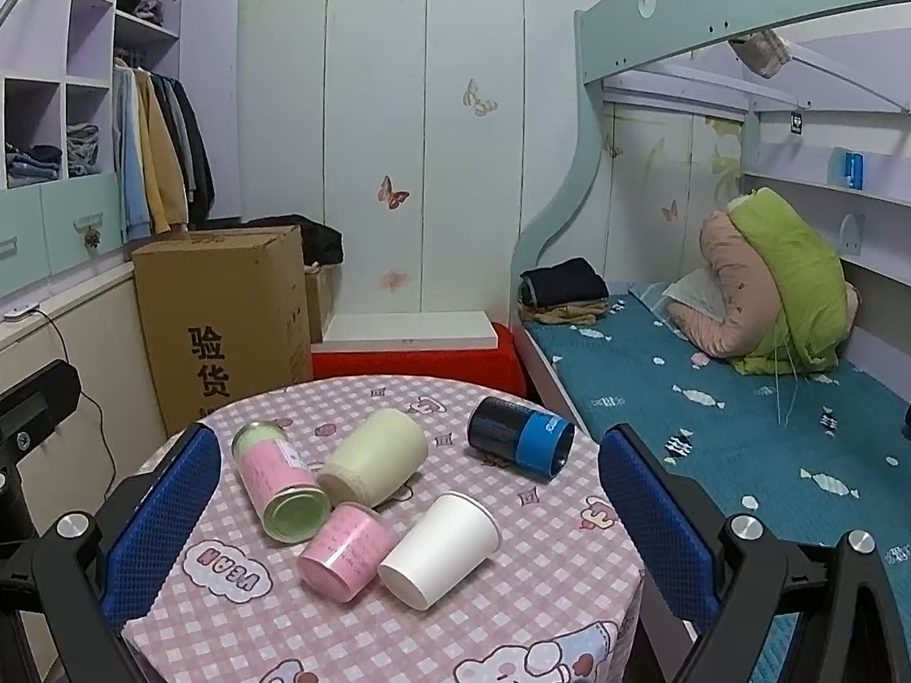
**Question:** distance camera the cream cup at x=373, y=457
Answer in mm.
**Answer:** 440 millimetres

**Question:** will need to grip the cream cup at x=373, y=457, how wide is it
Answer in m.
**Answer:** 0.074 metres

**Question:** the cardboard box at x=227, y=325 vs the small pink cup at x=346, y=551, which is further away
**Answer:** the cardboard box

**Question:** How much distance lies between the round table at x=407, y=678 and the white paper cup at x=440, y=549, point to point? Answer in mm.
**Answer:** 110 millimetres

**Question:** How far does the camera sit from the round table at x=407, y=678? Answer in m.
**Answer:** 0.257 metres

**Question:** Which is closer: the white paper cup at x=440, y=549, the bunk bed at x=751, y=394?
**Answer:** the white paper cup

